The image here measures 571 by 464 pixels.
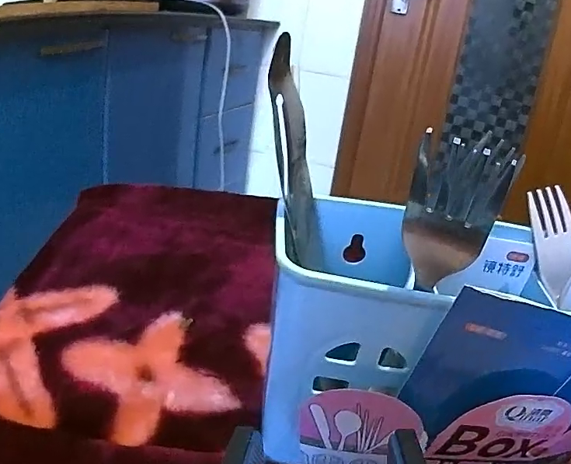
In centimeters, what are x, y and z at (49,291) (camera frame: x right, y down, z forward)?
(-16.6, 3.5, 30.6)

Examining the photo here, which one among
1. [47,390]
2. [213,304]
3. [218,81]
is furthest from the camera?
[218,81]

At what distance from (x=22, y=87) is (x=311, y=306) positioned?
2.114ft

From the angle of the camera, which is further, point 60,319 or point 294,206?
point 60,319

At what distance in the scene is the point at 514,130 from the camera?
1.320 metres

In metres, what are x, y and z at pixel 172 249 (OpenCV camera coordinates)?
(-0.091, 0.012, 0.380)

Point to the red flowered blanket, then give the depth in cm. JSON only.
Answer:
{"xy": [106, 345], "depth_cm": 26.5}

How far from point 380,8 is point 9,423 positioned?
1400 mm

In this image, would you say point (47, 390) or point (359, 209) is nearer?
point (359, 209)

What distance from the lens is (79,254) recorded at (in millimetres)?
355

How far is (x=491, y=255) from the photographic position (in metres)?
0.219

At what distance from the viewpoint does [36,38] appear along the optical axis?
1.965ft

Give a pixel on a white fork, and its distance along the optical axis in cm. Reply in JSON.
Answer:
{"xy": [553, 244], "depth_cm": 20.6}

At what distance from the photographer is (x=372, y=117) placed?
1.431m

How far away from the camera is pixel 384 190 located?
150.3 cm

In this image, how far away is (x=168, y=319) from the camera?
0.971ft

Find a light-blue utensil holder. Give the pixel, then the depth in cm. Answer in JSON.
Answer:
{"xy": [339, 322], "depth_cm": 16.3}

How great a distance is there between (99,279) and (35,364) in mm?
90

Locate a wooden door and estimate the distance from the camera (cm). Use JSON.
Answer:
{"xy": [503, 19], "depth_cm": 120.9}

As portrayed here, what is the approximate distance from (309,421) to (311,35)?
1.421 m

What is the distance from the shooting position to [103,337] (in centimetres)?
27.0
